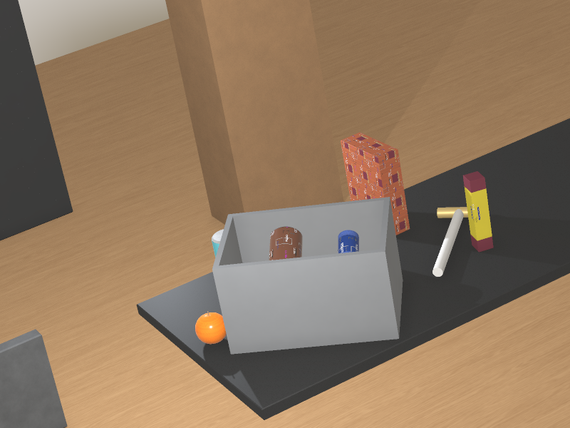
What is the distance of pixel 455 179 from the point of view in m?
3.98

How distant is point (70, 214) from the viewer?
6.08 m

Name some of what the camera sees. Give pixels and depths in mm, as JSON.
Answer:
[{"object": "hammer", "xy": [449, 235], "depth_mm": 3658}]

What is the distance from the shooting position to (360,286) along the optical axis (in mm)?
3276

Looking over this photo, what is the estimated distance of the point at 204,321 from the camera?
341.2 centimetres

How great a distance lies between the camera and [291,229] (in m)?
3.42

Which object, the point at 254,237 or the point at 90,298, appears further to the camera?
the point at 90,298

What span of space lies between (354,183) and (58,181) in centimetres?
245.7

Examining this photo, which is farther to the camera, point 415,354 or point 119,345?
point 119,345

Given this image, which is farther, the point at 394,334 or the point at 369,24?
the point at 369,24

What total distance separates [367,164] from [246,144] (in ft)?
5.81

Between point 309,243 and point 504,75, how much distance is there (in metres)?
3.28

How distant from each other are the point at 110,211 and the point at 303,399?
2.94 m

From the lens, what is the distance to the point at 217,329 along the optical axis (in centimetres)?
340.7

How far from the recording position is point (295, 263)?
3266 millimetres

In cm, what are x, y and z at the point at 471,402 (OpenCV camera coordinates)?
(54.6, 55.3, 443.4)

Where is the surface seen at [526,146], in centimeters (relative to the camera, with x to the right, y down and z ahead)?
(65.2, -18.2, 409.0)

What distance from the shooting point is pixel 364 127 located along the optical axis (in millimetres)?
6355
